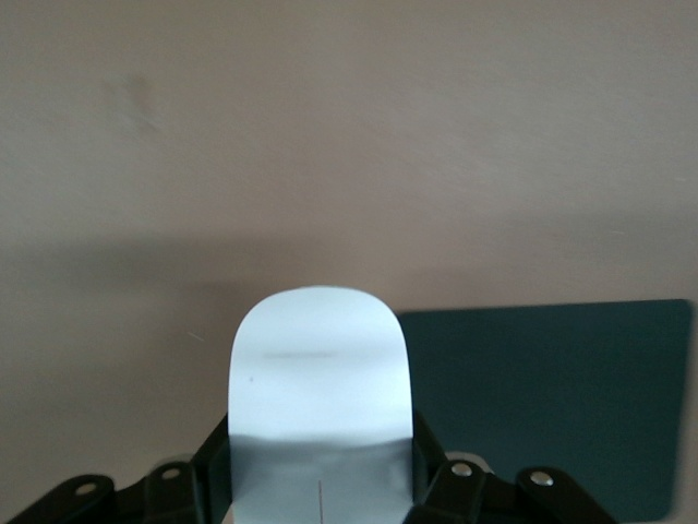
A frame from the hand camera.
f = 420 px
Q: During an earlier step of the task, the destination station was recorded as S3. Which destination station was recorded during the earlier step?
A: The recorded destination station was S3.
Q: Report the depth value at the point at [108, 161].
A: 0.231m.
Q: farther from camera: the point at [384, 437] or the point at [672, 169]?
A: The point at [672, 169].
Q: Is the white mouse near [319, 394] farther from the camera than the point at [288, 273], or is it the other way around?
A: The point at [288, 273].
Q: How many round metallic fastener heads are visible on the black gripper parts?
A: There are four round metallic fastener heads visible.
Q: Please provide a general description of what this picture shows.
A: The picture shows a white, rounded object resembling a computer mouse between black gripper parts, with a dark rectangular mat to the right on a pale brownish surface.
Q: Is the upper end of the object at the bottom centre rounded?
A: Yes, it is rounded.
